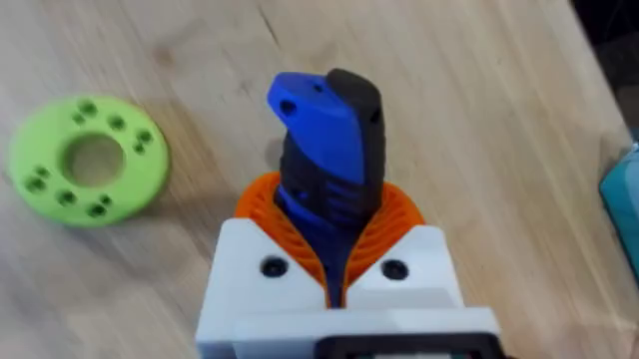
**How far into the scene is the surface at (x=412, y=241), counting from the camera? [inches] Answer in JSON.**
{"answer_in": 6.1}

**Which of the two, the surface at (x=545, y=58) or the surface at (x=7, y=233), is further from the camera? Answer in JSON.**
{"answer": "surface at (x=545, y=58)"}

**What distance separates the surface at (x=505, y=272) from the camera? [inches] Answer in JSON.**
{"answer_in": 14.5}

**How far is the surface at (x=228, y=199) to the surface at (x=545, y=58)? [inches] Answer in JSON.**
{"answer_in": 14.2}

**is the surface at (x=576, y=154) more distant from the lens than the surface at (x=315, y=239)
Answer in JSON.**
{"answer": true}

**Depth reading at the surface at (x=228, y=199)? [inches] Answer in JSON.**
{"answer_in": 11.2}

